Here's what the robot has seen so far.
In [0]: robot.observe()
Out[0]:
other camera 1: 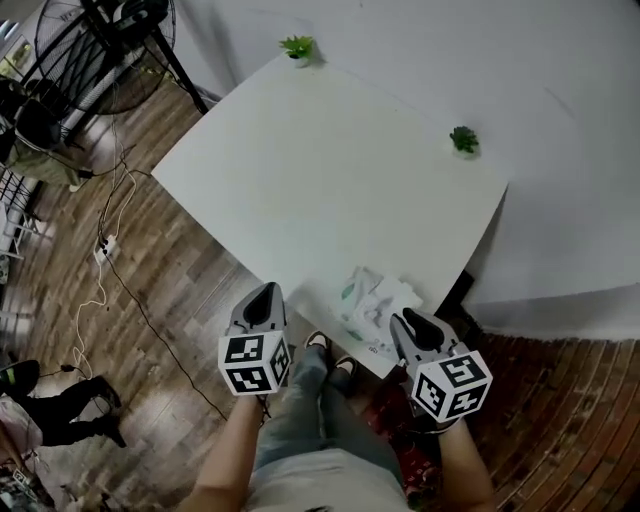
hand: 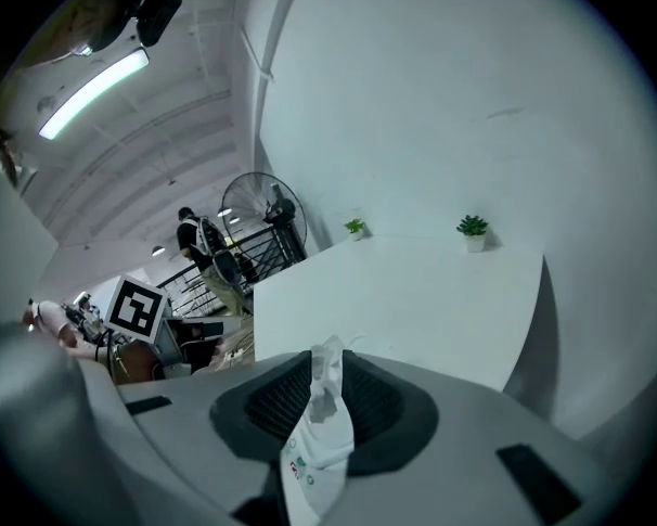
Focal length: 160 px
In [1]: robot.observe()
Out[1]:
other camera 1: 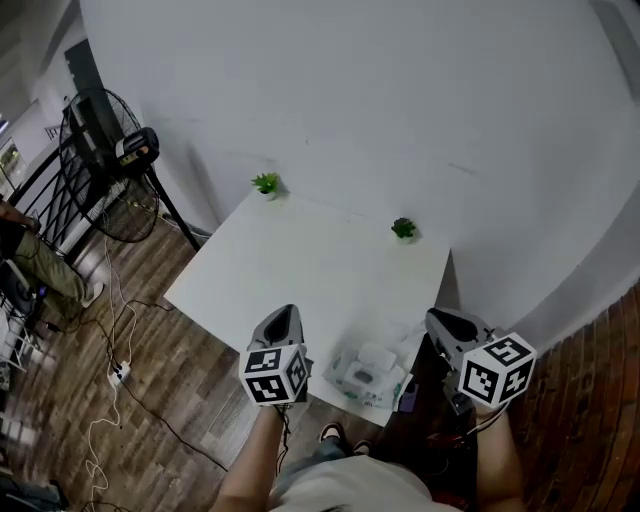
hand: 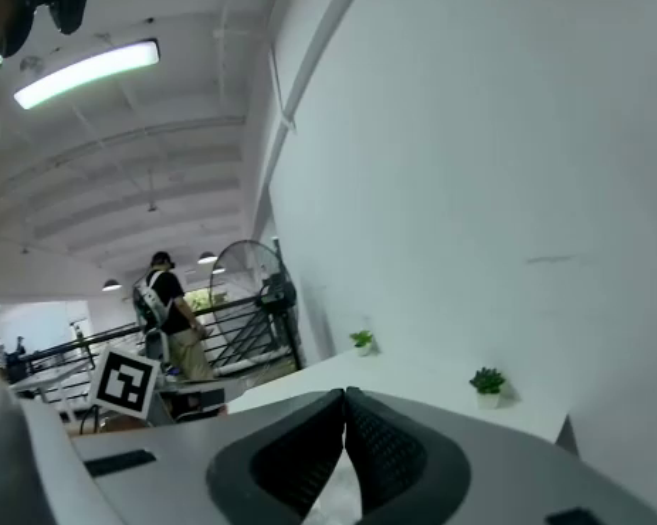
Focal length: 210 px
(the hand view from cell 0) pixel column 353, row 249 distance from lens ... 68.8 centimetres
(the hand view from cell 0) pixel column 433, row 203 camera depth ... 42.8 centimetres
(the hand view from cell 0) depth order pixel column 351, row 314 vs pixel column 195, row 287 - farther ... Pixel column 195, row 287
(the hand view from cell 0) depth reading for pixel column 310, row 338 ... 28.1 centimetres
